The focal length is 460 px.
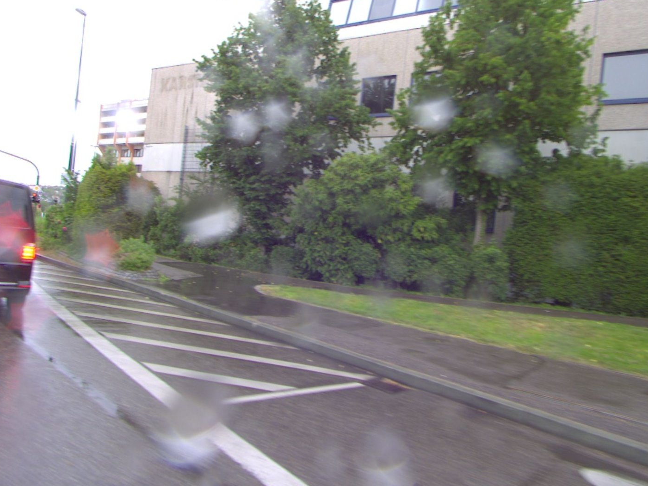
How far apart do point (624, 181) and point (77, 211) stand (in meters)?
16.8

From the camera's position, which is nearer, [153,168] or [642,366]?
[642,366]

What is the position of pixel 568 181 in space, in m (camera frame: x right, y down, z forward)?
(6.84, -1.66, 12.86)

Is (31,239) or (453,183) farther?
(453,183)

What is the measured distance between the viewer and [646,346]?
8.43m

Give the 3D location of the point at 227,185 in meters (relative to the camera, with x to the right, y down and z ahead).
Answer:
(-4.57, -2.62, 21.64)

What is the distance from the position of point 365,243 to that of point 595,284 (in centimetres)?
864

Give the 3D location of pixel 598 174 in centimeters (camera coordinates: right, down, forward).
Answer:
(754, -182, 1262)

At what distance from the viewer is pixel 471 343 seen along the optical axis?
8366 millimetres

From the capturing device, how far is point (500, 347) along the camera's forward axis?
819cm

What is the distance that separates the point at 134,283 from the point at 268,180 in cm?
837

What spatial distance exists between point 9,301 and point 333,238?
10.7 metres

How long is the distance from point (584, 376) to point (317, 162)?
12.8m

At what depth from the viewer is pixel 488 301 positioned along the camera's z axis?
45.0 feet

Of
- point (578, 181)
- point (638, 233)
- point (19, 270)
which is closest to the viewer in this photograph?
point (19, 270)

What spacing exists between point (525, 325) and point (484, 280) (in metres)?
4.05

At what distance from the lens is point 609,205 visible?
12206 millimetres

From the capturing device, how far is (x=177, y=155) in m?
27.3

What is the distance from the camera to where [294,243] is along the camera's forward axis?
19.3 metres

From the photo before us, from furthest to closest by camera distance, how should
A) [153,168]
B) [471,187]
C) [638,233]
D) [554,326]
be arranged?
[153,168] → [471,187] → [638,233] → [554,326]

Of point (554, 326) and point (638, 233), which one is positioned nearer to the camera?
point (554, 326)

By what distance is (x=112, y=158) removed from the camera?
14.9 m

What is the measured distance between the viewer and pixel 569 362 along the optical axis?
7606mm
